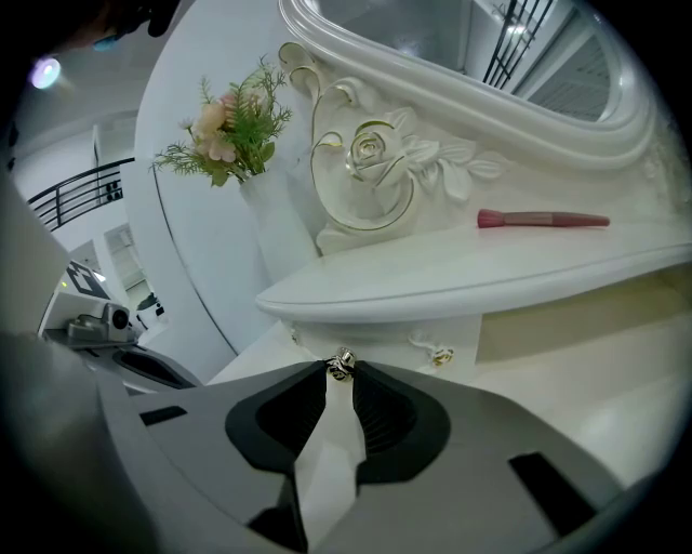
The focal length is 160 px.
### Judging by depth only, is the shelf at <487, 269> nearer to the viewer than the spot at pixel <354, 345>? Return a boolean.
true

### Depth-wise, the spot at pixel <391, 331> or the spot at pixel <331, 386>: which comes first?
spot at pixel <391, 331>

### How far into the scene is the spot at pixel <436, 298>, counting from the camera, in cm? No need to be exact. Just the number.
6

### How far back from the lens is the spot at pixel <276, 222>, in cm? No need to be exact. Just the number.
22

